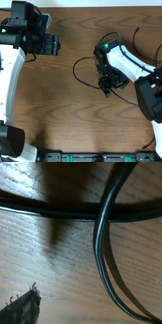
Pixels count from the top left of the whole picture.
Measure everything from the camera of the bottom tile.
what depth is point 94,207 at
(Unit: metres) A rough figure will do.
Somewhere near 0.07m.
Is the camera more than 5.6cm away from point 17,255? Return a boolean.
true
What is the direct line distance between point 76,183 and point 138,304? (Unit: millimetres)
111mm
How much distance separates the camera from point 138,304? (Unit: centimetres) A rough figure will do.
Roughly 14cm.
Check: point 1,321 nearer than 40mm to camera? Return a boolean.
false
